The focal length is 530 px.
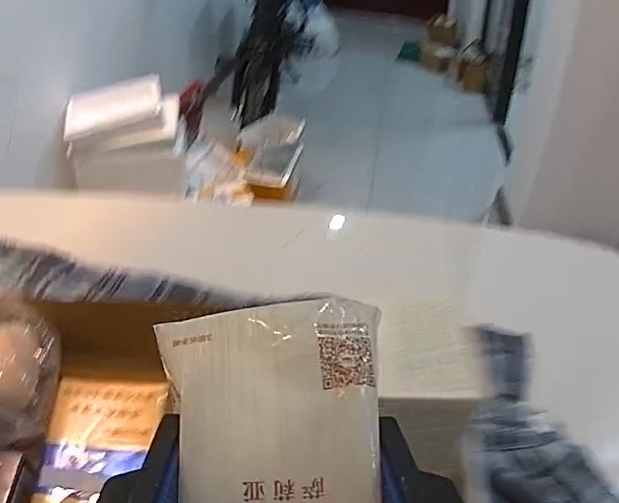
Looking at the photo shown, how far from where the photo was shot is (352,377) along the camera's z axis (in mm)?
111

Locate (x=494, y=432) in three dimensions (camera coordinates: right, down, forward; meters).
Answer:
(0.090, 0.085, 0.232)

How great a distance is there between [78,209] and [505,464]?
333 mm

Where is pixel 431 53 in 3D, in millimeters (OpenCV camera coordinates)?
(694, -1120, 2791)

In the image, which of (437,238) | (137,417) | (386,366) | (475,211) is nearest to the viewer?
(386,366)

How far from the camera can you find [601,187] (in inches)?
50.92

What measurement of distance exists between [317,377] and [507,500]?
14.0cm

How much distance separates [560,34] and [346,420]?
141.4cm

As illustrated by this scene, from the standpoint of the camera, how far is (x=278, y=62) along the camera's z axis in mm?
1781

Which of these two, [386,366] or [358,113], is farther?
[358,113]

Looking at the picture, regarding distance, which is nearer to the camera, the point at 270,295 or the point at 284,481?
the point at 284,481

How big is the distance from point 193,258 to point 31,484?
18.2cm

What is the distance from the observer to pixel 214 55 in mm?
2381

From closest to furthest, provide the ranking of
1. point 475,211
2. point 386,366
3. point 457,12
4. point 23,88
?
point 386,366
point 23,88
point 475,211
point 457,12

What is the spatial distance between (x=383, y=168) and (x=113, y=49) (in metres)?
1.043

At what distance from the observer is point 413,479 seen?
9.1 centimetres

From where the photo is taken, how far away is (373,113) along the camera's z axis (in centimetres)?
232.4

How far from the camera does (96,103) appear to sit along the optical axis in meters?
1.231

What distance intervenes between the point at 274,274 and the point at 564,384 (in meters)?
0.187

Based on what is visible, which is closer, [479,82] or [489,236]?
[489,236]

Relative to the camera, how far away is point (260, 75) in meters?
1.714

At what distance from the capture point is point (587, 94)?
3.835ft

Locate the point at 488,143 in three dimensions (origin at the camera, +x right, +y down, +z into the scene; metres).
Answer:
(0.779, -0.476, 2.176)
